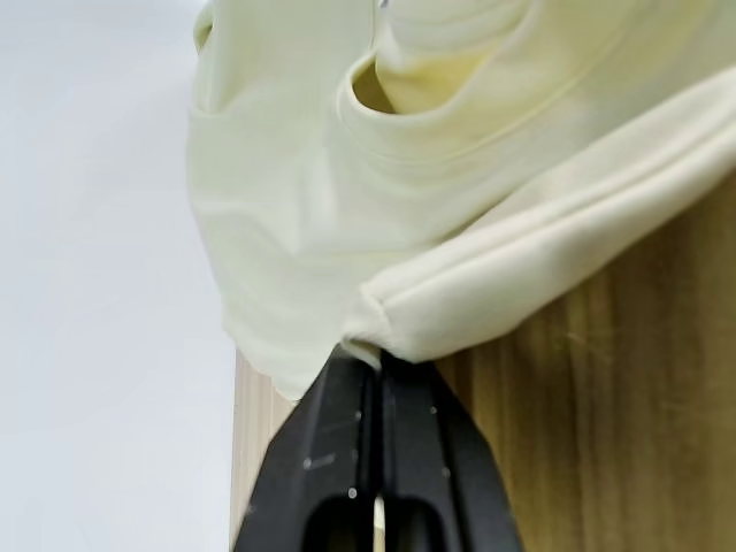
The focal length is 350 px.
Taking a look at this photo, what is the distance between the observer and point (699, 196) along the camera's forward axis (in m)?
0.07

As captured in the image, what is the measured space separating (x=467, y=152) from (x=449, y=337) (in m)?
0.05

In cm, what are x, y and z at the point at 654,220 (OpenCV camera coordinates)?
(5.3, -1.5, 6.6)

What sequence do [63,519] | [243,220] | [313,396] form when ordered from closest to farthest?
[313,396] < [243,220] < [63,519]

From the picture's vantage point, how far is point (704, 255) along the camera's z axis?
7.1cm

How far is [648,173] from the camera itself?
0.215 ft

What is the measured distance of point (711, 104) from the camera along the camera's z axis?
63 millimetres

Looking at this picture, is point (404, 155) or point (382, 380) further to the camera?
point (404, 155)

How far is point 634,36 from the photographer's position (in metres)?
0.07

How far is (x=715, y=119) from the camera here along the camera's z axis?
0.06m

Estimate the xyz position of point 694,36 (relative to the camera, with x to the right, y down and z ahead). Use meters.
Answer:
(0.068, -0.056, 0.071)

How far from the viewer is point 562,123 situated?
0.263 ft

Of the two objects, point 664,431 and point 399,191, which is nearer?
point 664,431

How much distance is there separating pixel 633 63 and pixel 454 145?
40 millimetres

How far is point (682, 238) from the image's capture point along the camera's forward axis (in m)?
0.07

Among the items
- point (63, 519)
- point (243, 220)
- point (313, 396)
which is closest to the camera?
point (313, 396)

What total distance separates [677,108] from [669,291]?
36 millimetres

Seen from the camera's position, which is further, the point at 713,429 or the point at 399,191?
the point at 399,191

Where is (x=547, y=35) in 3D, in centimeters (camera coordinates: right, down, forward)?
(3.9, -6.0, 7.8)

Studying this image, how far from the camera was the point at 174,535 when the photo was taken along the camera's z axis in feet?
1.64

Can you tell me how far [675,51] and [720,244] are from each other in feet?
0.14

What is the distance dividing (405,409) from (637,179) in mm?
62
